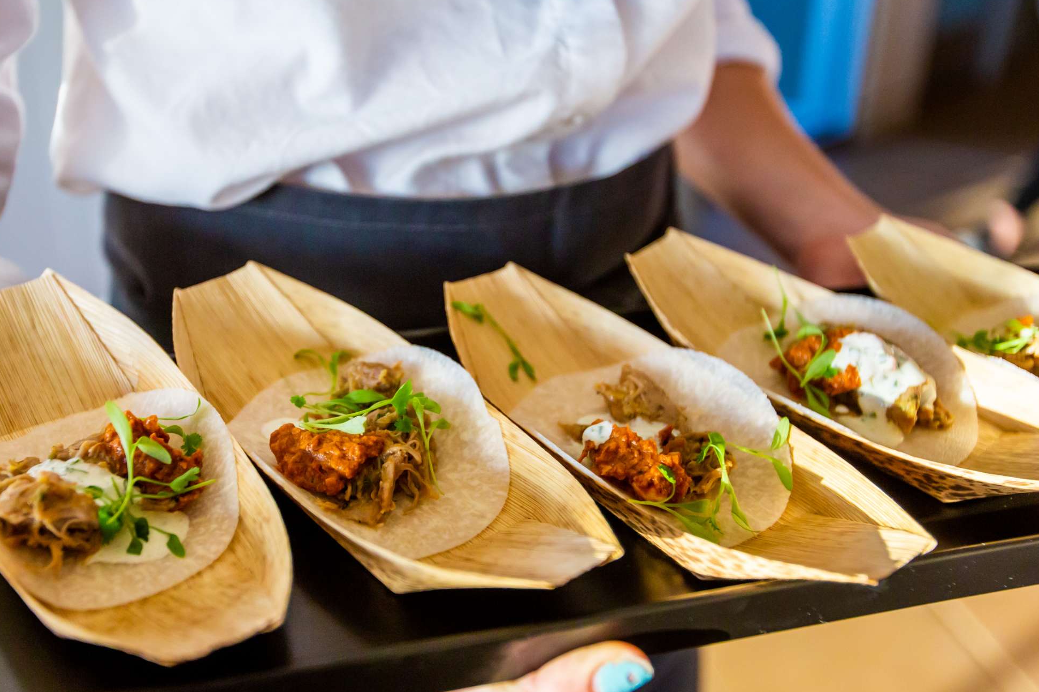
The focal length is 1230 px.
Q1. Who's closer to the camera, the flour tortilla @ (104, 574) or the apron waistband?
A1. The flour tortilla.

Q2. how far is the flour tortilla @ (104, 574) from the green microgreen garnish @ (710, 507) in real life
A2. Approximately 23.0 centimetres.

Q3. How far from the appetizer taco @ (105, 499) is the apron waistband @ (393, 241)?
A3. Approximately 20.5 centimetres.

